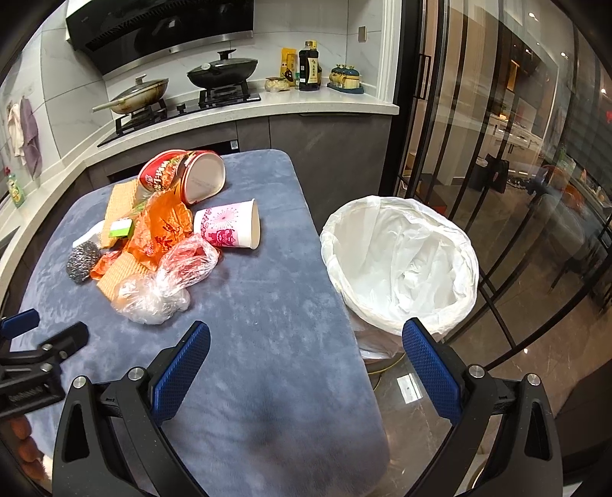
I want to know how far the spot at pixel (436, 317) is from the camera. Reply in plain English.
The depth is 268 mm.

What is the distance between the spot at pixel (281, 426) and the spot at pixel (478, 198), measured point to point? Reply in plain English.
About 771 mm, straight-line.

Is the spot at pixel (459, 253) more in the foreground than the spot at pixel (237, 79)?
Yes

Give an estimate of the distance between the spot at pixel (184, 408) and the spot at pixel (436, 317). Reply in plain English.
I'd say 311 mm.

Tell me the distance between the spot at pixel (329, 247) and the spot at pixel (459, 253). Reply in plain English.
Best guess: 224 mm.

